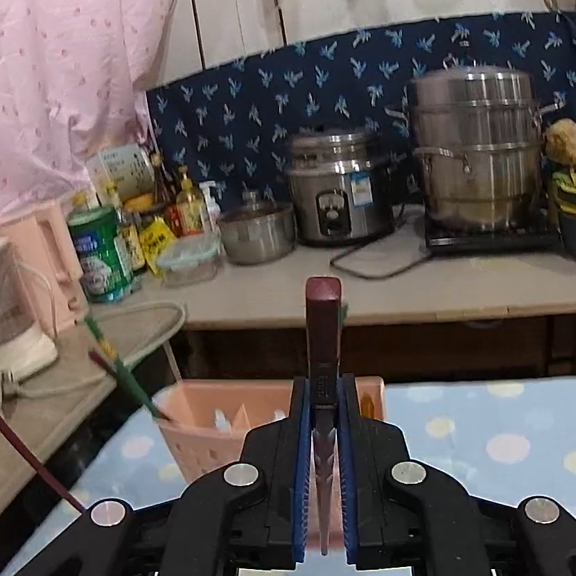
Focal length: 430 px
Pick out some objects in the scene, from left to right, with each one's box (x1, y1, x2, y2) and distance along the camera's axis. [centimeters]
1. green canister: [67, 207, 132, 303]; 85.6 cm
2. pink plastic basket: [157, 377, 385, 547]; 31.6 cm
3. stainless steel saucepan: [218, 191, 296, 265]; 95.1 cm
4. silver rice cooker: [285, 130, 394, 245]; 91.9 cm
5. stainless steel steamer pot: [406, 67, 555, 231]; 73.4 cm

